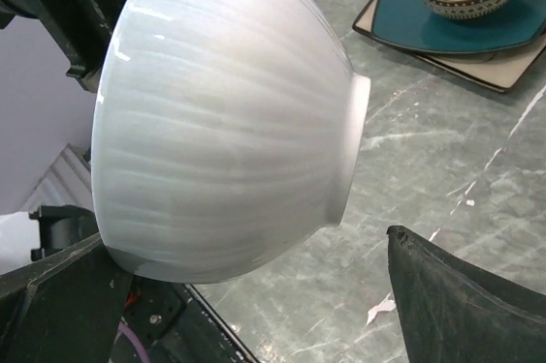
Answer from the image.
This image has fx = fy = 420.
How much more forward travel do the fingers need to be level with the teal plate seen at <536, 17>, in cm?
The along-axis distance from the fingertips to the teal plate seen at <536, 17> works out to 30.4 cm.
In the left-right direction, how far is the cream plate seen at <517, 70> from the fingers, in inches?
For the fingers to line up with the cream plate seen at <517, 70>, the hand should shift 9.4 in right.
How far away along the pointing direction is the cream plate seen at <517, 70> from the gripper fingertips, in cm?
The gripper's remaining advance to be level with the cream plate seen at <517, 70> is 26.4 cm.
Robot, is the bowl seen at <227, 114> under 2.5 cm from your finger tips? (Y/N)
N.
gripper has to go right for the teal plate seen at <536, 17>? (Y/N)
Y.
